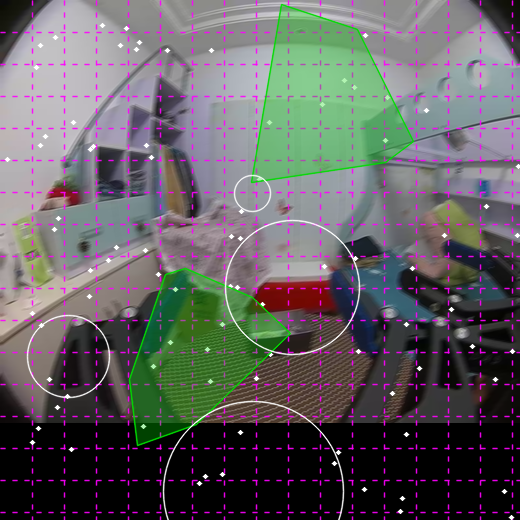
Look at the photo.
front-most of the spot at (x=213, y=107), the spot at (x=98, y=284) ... the spot at (x=98, y=284)
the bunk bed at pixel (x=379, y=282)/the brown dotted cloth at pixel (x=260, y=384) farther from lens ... the bunk bed
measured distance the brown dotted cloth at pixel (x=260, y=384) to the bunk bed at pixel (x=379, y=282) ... 1.2m
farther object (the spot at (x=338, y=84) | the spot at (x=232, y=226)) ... the spot at (x=338, y=84)
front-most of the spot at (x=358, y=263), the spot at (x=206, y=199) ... the spot at (x=358, y=263)
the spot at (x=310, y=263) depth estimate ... 1.8m
